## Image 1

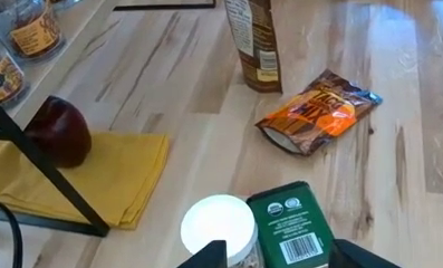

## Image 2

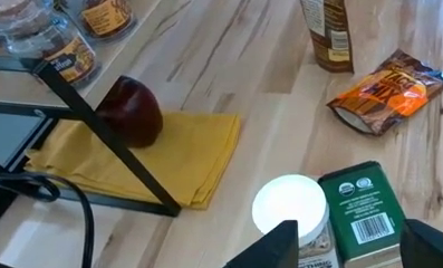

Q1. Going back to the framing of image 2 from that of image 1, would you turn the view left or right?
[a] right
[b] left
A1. [b] left

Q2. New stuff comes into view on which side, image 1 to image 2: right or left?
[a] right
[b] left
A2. [b] left

